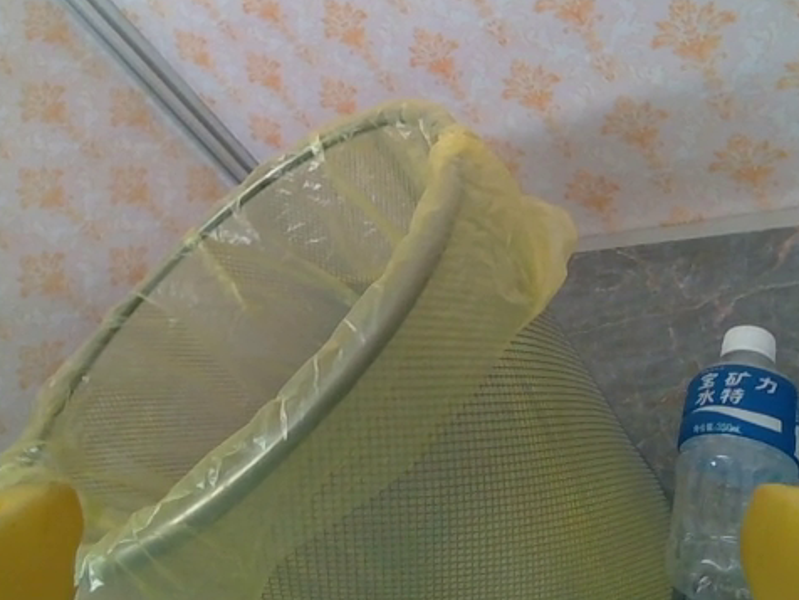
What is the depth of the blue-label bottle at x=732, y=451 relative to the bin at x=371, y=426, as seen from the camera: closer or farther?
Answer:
farther
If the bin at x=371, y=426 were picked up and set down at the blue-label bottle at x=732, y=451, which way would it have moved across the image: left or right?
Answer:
right
